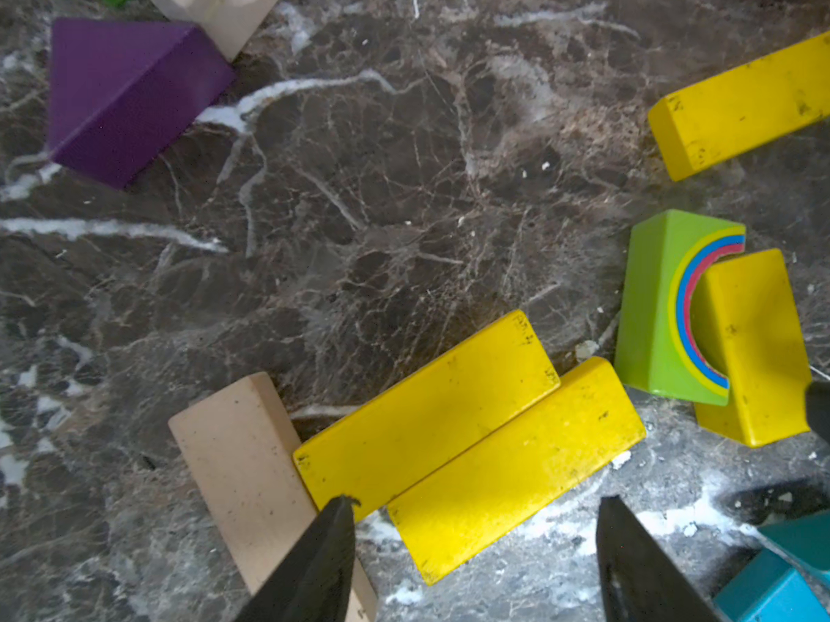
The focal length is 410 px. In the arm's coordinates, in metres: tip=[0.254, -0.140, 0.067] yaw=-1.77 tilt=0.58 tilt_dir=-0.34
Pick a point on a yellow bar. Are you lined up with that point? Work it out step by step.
Yellow bar: pixel (533, 460)
Spot straight below the gripper: (461, 459)
Offset right in the picture: about 0.025 m
Offset up in the picture: about -0.001 m
Picture right, in the arm's axes = (cos(yaw), sin(yaw)) = (cos(-1.77), sin(-1.77)) = (-0.198, -0.980)
Picture up, in the arm's axes = (-sin(yaw), cos(yaw)) = (0.980, -0.198)
Move = offset right * picture right + offset up * picture up = 0.025 * (-0.198, -0.980) + (-0.001) * (0.980, -0.198) = (-0.006, -0.024) m
Goal = tip + move = (0.254, -0.140) + (-0.006, -0.024) = (0.248, -0.164) m
Length of the move = sqrt((-0.006)^2 + (-0.024)^2) = 0.025 m
Lined up (within 0.02 m)? 0.025 >= 0.02, so no
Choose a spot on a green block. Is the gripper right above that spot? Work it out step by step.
Green block: pixel (680, 241)
Spot straight below the gripper: (461, 459)
Offset right in the picture: about 0.072 m
Offset up in the picture: about 0.069 m
Picture right, in the arm's axes = (cos(yaw), sin(yaw)) = (cos(-1.77), sin(-1.77)) = (-0.198, -0.980)
Picture up, in the arm's axes = (-sin(yaw), cos(yaw)) = (0.980, -0.198)
Move = offset right * picture right + offset up * picture up = 0.072 * (-0.198, -0.980) + 0.069 * (0.980, -0.198) = (0.053, -0.084) m
Goal = tip + move = (0.254, -0.140) + (0.053, -0.084) = (0.307, -0.224) m
Length of the move = sqrt(0.053^2 + (-0.084)^2) = 0.099 m
Lined up (within 0.02 m)? 0.099 >= 0.02, so no
